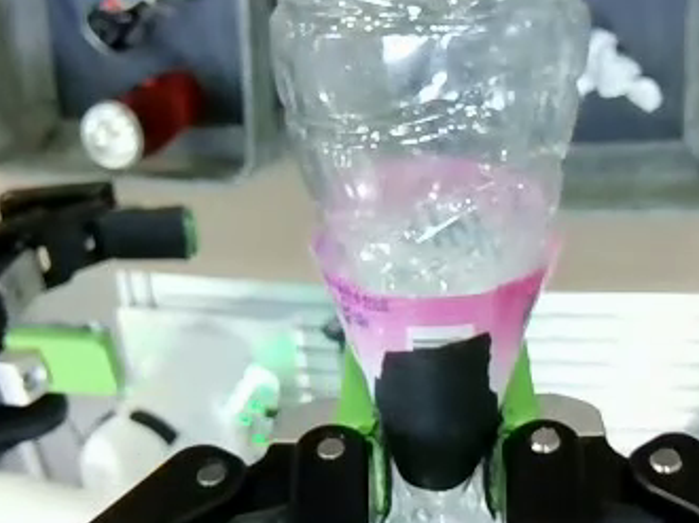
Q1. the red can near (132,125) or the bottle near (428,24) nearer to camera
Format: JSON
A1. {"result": "bottle"}

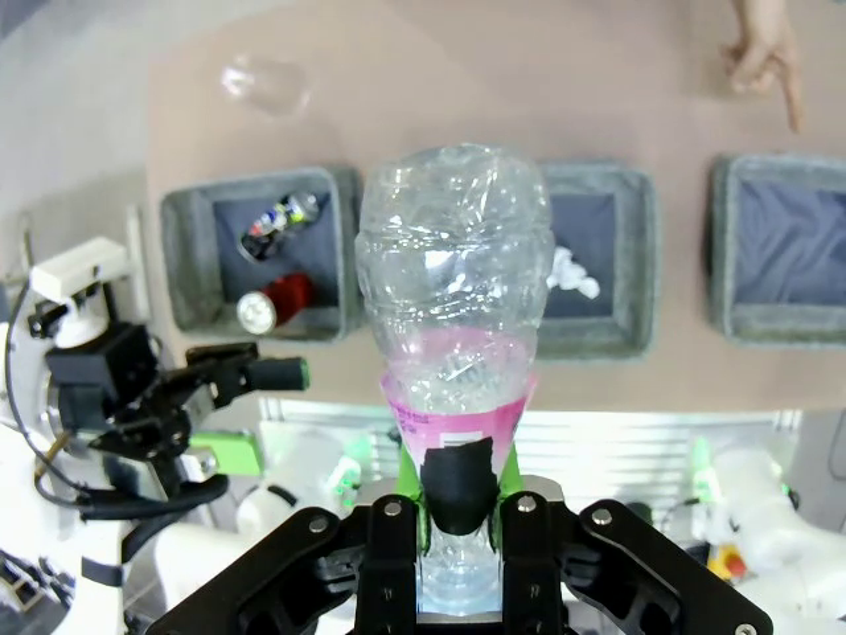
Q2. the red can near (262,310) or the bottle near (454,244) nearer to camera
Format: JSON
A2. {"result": "bottle"}

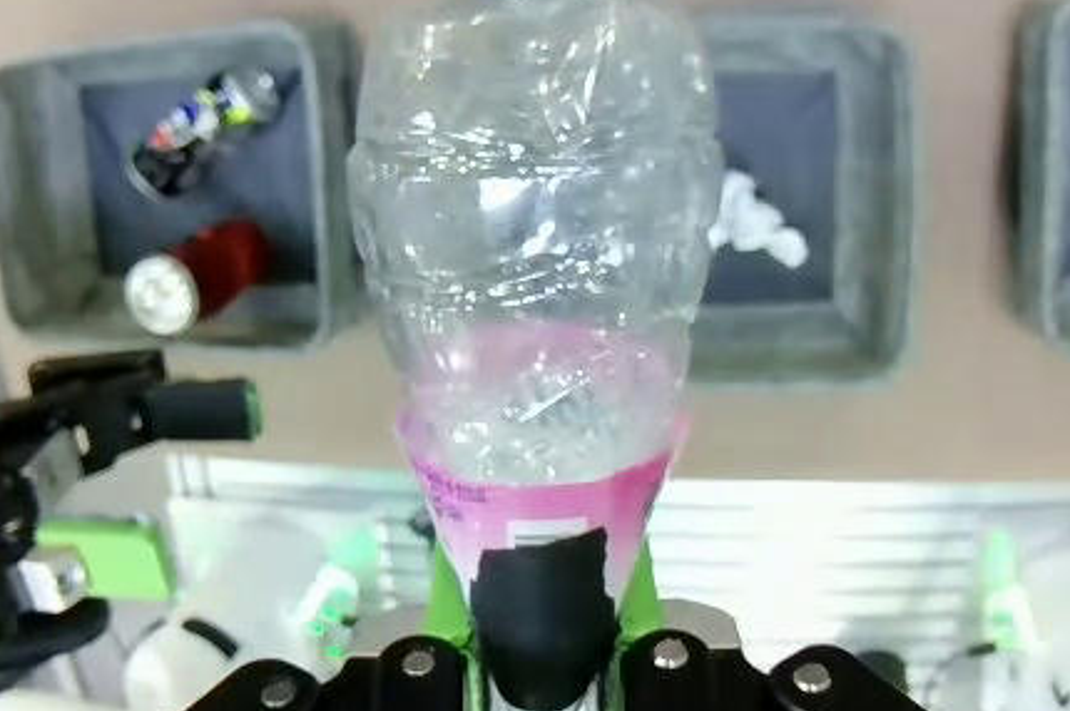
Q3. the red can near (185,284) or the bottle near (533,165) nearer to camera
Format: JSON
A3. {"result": "bottle"}

